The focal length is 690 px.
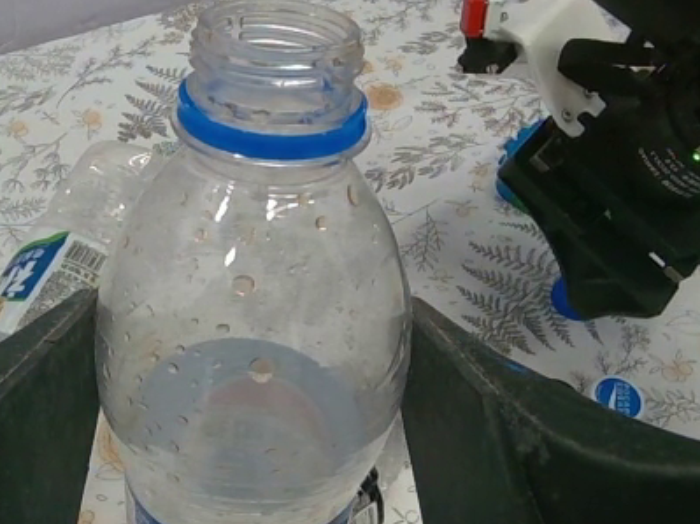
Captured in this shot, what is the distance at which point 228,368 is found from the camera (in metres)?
0.115

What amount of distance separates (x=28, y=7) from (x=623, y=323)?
0.516m

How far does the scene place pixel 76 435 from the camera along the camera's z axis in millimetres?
120

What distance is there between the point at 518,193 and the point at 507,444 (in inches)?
10.95

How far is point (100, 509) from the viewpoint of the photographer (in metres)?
0.362

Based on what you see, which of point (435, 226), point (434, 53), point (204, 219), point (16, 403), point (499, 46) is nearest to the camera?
point (16, 403)

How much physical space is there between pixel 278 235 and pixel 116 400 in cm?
4.6

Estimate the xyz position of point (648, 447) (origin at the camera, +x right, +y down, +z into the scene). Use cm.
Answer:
(3.1, 1.9, 7.7)

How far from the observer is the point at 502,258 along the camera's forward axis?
0.474 meters

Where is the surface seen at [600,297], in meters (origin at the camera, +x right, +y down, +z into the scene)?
(0.132, 0.018, 0.388)

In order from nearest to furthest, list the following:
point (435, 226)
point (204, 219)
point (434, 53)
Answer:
point (204, 219) → point (435, 226) → point (434, 53)

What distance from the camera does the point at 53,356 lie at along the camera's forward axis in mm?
105

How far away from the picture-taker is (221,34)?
104 millimetres

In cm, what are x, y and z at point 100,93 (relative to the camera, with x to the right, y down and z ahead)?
(-20.2, -13.7, 53.3)

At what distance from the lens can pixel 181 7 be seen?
0.599 m

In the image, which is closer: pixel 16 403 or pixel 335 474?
pixel 16 403

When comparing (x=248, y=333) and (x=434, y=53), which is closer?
(x=248, y=333)

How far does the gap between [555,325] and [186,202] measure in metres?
0.373

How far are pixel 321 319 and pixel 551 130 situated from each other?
25.7 centimetres

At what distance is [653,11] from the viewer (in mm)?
253

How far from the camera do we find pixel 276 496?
128mm

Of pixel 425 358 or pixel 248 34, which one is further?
pixel 425 358
